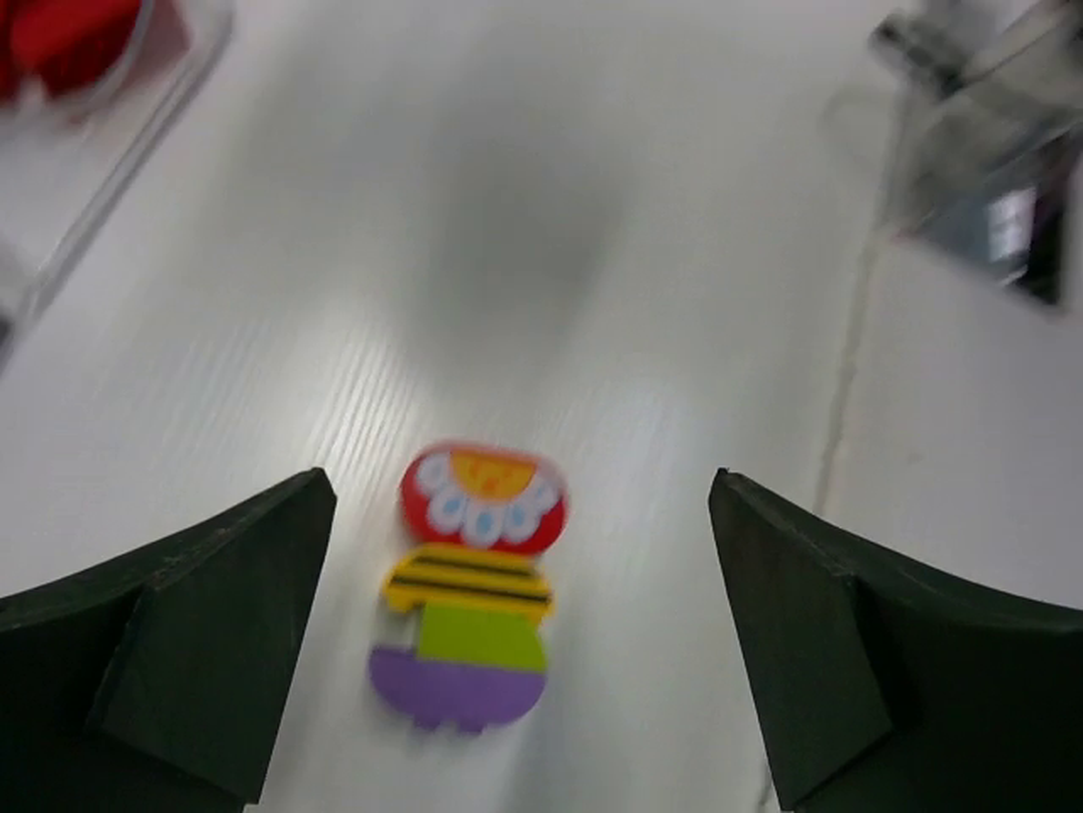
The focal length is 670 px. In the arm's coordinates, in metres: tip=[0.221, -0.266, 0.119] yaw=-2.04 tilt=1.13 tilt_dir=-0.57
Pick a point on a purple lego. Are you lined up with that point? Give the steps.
Purple lego: at (437, 693)
Going straight down, the gripper lands at: (475, 522)
Offset right in the picture ~ -0.011 m
Offset up in the picture ~ -0.057 m
Picture right, in the arm's axes = (cos(yaw), sin(yaw)) = (cos(-2.04), sin(-2.04)) = (-0.452, -0.892)
Picture up, in the arm's axes = (-sin(yaw), cos(yaw)) = (0.892, -0.452)
Move = offset right * picture right + offset up * picture up = -0.011 * (-0.452, -0.892) + (-0.057) * (0.892, -0.452) = (-0.046, 0.036) m
Goal = tip + move = (0.221, -0.266) + (-0.046, 0.036) = (0.175, -0.230) m
Distance to move = sqrt((-0.046)**2 + 0.036**2) = 0.058 m
Lined up (within 0.02 m)? 0.058 >= 0.02, so no
